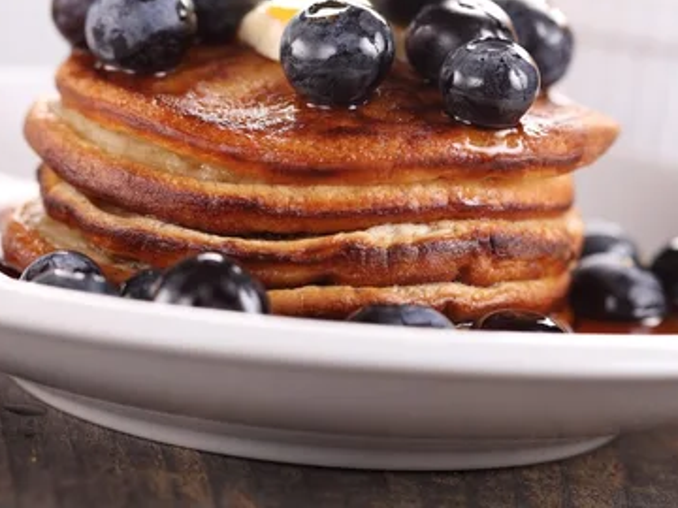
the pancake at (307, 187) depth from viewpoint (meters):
0.317
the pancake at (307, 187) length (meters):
0.069
